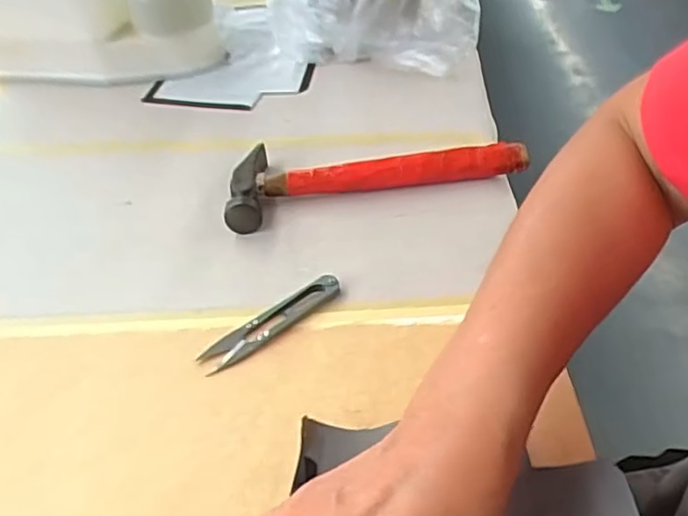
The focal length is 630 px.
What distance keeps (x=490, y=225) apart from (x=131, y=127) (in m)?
0.35

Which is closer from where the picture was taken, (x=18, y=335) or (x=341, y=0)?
(x=18, y=335)

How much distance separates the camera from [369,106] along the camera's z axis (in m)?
0.65

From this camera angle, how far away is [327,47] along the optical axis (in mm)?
698

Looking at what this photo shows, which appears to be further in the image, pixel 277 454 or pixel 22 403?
pixel 22 403

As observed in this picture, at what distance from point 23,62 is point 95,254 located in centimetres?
32.3

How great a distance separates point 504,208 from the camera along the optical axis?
1.621ft

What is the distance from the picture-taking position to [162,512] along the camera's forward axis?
12.73 inches

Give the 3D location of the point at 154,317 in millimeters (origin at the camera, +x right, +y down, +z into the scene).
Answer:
(-128, 40, 435)

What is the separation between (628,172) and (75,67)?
0.58 meters

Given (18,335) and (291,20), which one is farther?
(291,20)

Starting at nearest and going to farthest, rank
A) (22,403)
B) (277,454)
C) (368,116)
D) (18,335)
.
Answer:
(277,454) → (22,403) → (18,335) → (368,116)

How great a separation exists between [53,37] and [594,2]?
8.224 feet

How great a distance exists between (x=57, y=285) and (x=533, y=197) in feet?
1.10

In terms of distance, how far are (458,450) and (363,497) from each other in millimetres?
41

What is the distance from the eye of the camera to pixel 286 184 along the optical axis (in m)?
0.51

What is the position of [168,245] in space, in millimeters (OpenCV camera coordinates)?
(-135, -10, 493)

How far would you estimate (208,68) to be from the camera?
707 millimetres

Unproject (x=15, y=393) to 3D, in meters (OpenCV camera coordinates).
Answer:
(-0.197, 0.082, 0.390)

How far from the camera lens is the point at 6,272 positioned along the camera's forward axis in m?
0.47

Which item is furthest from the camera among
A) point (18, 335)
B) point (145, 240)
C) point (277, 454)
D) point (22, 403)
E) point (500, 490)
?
point (145, 240)

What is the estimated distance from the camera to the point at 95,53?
66.4 cm

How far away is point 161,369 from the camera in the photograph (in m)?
0.39
